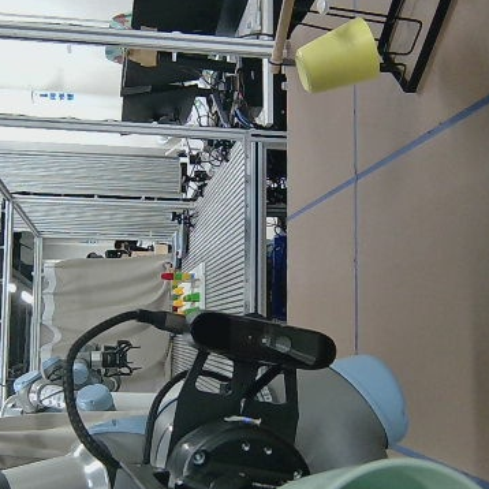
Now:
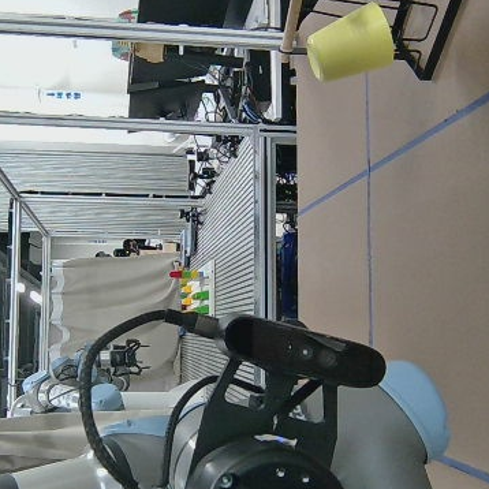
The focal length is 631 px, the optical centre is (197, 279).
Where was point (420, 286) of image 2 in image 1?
[403, 291]
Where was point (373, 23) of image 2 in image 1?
[359, 38]
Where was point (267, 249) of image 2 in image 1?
[257, 252]
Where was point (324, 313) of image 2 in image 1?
[312, 316]
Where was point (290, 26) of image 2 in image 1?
[280, 37]
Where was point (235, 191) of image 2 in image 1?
[227, 195]
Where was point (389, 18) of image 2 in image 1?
[376, 32]
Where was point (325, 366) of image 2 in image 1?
moved
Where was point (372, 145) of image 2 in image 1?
[359, 153]
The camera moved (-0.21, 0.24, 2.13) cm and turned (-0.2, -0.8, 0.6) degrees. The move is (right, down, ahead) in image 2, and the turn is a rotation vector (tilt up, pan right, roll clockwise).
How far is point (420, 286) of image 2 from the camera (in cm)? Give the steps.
Same point in image 1: (403, 291)
Lens distortion: small
With the camera's turn undone = (403, 291) rotated by (0.2, 0.8, -0.6) degrees = (413, 287)
Shift in x = 413 - 420 = -7 px, too small to triangulate
Depth ≈ 81.3 cm
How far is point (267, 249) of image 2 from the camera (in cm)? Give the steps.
Same point in image 1: (257, 252)
Lens distortion: small
With the camera's turn undone = (257, 252) rotated by (0.2, 0.8, -0.6) degrees = (266, 249)
Shift in x = 266 - 267 = -1 px, too small to triangulate
Depth ≈ 203.5 cm
